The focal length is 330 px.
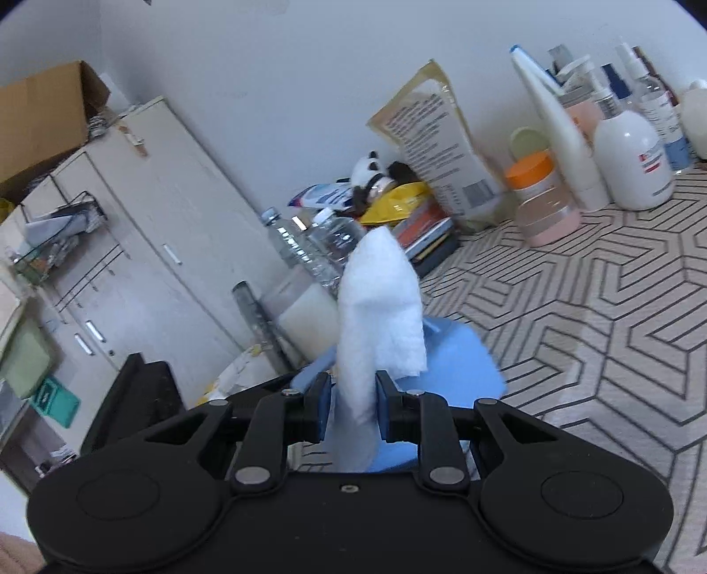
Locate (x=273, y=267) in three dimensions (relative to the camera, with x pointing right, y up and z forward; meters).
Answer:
(-0.265, 0.138, 1.135)

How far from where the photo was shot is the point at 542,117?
0.222 meters

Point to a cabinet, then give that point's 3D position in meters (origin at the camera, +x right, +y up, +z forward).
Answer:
[133, 265], at (-0.677, 0.130, 0.871)

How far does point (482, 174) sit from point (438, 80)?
0.124m

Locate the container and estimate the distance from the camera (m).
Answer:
(446, 367), 0.170 m

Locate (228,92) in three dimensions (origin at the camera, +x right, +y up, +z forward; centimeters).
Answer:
(-32.9, 58.9, 72.0)

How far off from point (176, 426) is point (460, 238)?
0.439 meters

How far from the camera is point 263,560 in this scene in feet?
0.119

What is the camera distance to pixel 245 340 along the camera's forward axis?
1.071 metres

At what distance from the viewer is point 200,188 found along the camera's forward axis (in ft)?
3.286

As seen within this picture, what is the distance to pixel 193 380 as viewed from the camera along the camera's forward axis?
0.955 meters

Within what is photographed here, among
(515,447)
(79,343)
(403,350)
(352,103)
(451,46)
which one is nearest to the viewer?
(515,447)

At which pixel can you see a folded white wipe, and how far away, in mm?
(380, 309), 136 mm

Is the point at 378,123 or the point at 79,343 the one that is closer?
the point at 378,123

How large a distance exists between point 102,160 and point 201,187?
15.40 inches

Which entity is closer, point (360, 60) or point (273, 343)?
point (273, 343)

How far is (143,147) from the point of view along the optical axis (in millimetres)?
880

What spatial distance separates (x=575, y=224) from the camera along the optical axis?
0.248 m

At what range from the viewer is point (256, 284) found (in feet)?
3.612

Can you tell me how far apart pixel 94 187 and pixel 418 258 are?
104.2 cm
